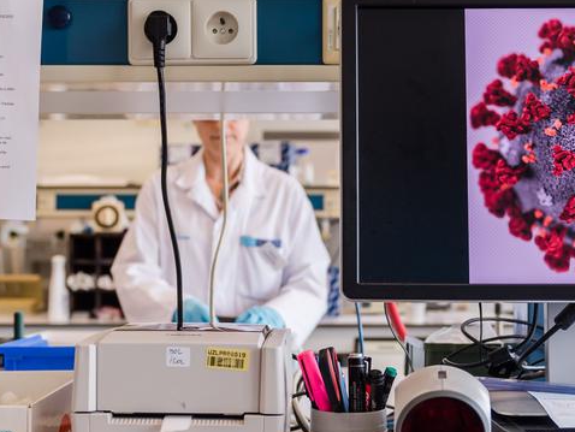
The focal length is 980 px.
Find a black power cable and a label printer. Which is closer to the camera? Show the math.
Black power cable: at (159, 48), depth ≈ 110.1 cm
Label printer: at (181, 421), depth ≈ 92.0 cm
Compare the depths: 92.0 < 110.1
Answer: label printer
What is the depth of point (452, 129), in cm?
97.2
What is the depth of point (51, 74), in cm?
114.6
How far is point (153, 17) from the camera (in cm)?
111.4
